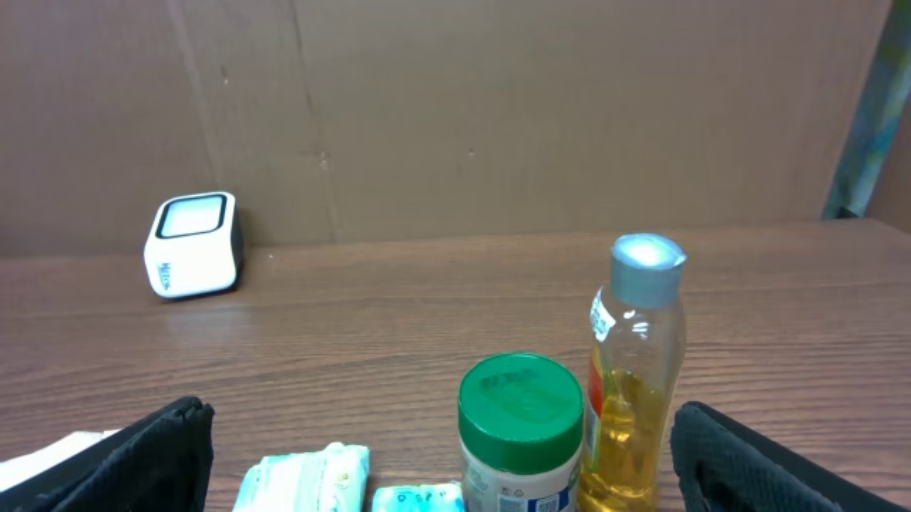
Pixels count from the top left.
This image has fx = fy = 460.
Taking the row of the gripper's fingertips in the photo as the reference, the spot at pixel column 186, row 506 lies below it.
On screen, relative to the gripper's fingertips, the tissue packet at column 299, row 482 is lower.
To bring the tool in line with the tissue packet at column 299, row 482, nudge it left.
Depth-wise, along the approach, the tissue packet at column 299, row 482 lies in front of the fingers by 10.9 cm.
